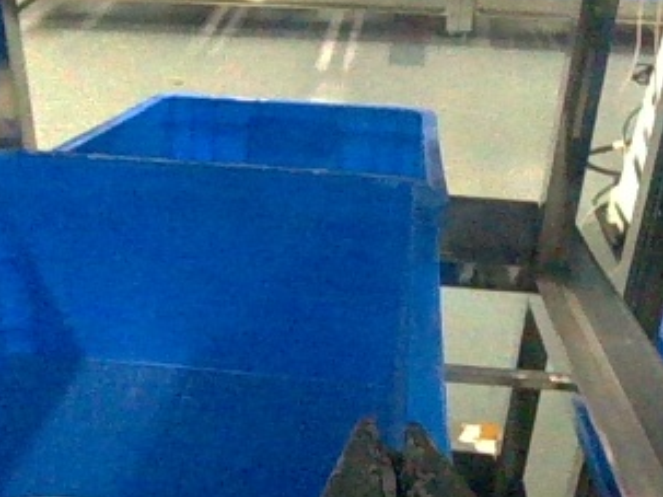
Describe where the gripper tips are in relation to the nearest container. The gripper tips are in front of the right side of the nearest bin.
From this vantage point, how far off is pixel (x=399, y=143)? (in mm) 1047 millimetres.
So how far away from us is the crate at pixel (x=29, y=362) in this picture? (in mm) 650 millimetres.
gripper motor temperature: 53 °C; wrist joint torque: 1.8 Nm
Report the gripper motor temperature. 53 °C
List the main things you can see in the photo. Two blue plastic bins, a dark metal frame, a white power strip with cables, and the dark tips of a gripper.
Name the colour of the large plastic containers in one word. Blue
